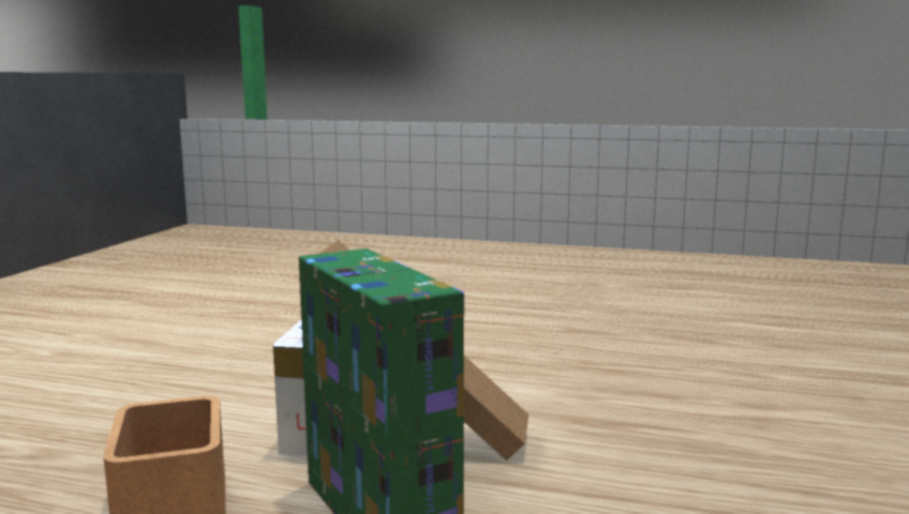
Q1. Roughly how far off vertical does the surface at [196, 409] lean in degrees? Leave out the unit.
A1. 0

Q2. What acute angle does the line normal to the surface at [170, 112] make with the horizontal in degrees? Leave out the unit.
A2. 0

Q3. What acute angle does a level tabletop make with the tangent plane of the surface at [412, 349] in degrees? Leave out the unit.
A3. 90

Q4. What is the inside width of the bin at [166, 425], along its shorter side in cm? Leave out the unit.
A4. 4.4

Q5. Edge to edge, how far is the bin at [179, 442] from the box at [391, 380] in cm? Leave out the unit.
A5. 4.4

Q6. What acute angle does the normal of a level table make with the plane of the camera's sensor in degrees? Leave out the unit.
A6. 13

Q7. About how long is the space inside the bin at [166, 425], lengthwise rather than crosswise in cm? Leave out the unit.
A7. 6.2

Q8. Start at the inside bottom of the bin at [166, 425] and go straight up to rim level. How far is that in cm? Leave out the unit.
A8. 4.3

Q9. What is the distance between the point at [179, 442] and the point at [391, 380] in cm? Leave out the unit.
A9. 17.1

